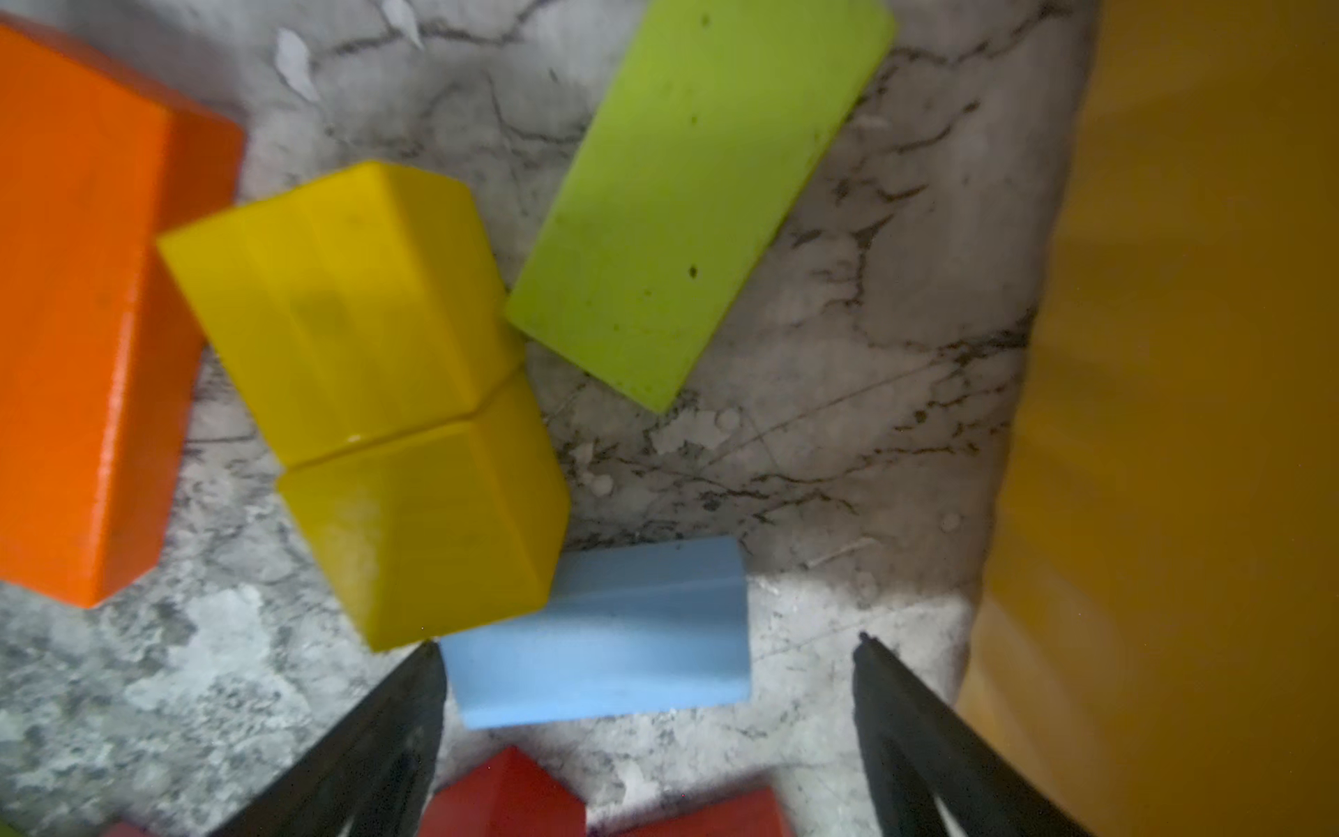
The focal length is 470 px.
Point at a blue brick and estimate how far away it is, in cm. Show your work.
Location: (602, 637)
Opposite edges: (440, 649), (747, 618)
Size in pixels = √((747 − 440)² + (649 − 618)²) = 309 px
Actual size ≈ 6.1 cm
Distance from the camera = focal length × actual size ÷ size in pixels = 470 × 6.1 ÷ 309 = 9.3 cm
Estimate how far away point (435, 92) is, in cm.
7.9
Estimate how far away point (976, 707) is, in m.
0.105
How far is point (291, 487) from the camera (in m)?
0.067
